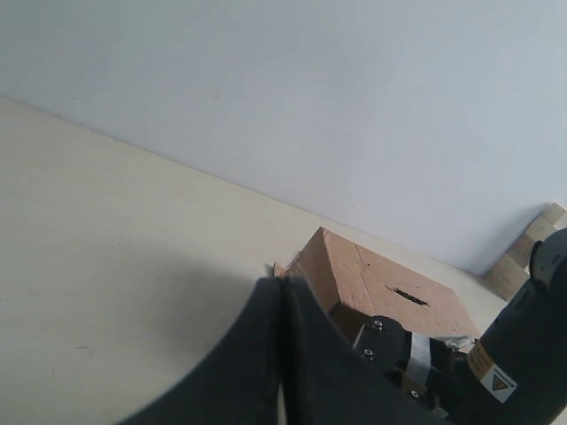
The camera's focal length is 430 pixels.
### What depth does the camera see the box at [354, 279] at? Use m. Digits only.
0.426

### What depth does the camera see pixel [252, 192] at? Use m. Digits only.
0.758

### What depth does the camera see pixel [188, 228] at? Use m. Digits only.
0.555

### What depth does the camera see pixel [291, 292] at? Use m. Digits only.
0.104

### What depth does the camera see pixel [133, 238] at? Use m. Digits only.
0.481

### What depth does the camera see pixel [392, 19] at? Use m. Digits only.
0.656

### Find the depth of pixel [253, 72]. Use m. Digits only.
0.656

